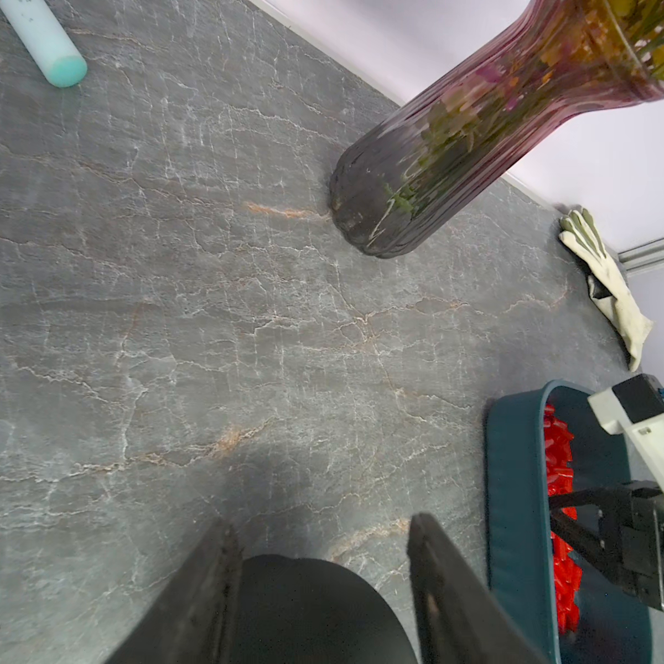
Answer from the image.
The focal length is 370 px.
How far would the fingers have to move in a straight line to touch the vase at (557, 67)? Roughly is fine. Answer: Approximately 0.24 meters.
